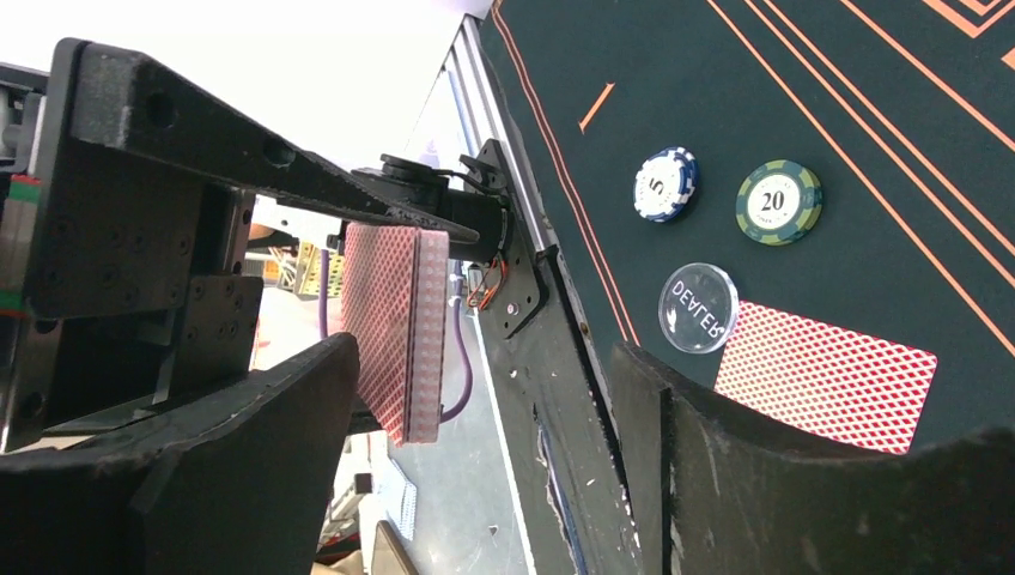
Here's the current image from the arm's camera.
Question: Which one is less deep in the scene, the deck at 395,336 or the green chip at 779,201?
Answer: the deck

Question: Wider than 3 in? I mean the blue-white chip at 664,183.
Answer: No.

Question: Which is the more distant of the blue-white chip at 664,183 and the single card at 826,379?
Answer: I'd go with the blue-white chip.

